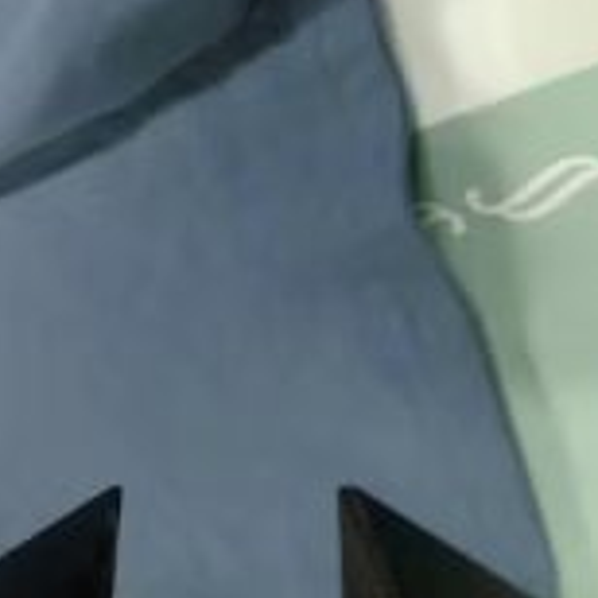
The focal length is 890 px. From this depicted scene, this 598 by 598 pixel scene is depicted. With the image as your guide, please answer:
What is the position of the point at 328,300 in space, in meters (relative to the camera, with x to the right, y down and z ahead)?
(0.007, 0.001, 0.223)

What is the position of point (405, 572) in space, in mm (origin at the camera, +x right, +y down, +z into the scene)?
(18, 46, 150)

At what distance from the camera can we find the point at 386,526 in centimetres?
16.9

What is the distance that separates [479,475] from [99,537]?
9.4cm

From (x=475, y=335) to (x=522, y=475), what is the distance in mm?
34

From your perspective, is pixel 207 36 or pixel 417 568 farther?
pixel 207 36

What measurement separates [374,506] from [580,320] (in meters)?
0.056

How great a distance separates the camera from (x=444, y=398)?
0.213 metres

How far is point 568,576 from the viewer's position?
20.6 cm

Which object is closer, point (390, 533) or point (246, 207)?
point (390, 533)

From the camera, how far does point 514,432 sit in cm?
20.4

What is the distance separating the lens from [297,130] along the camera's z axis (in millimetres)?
213

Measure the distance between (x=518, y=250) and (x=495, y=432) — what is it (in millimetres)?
44

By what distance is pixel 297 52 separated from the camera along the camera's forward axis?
20.6 centimetres

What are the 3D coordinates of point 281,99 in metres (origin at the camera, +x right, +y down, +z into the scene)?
(-0.004, -0.047, 0.213)

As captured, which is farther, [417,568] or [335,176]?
[335,176]

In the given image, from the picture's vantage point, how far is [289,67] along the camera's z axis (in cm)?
20.9

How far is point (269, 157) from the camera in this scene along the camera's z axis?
0.721 feet

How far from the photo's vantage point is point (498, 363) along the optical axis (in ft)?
0.659

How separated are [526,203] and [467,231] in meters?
0.015

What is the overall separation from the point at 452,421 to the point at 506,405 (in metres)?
0.016
